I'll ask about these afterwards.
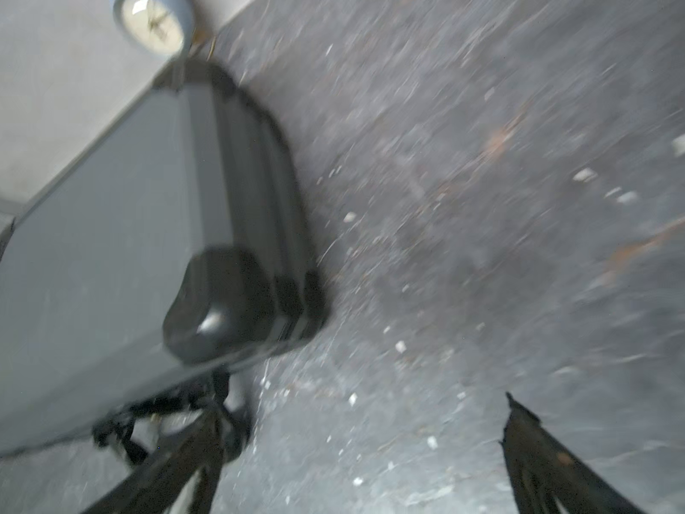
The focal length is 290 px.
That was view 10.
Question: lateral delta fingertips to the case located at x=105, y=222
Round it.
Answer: left 20 cm

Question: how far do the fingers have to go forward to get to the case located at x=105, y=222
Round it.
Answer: 14 cm

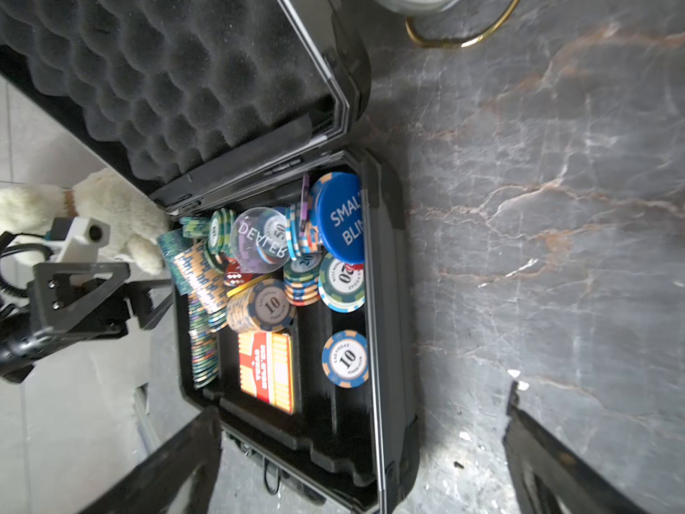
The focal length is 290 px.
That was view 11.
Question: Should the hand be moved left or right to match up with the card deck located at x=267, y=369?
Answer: left

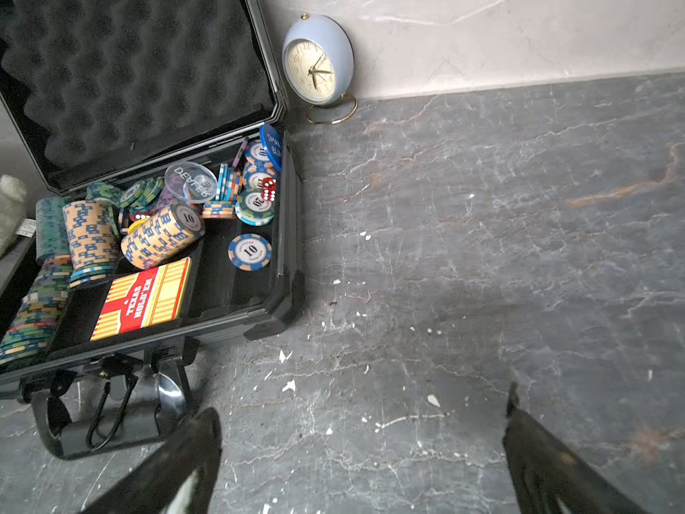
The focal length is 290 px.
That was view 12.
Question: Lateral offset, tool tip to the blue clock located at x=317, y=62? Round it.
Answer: left 7 cm

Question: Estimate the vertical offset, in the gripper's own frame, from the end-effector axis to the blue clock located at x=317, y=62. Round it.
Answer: up 13 cm

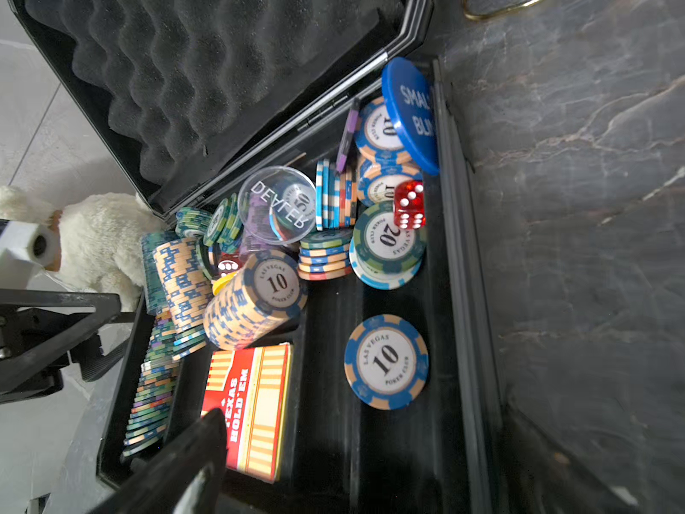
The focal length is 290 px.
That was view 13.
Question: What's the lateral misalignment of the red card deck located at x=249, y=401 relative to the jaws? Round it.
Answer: left 7 cm

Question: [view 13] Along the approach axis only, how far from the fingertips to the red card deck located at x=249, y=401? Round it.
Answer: 6 cm

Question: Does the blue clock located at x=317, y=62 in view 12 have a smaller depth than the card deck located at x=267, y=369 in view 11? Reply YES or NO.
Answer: NO

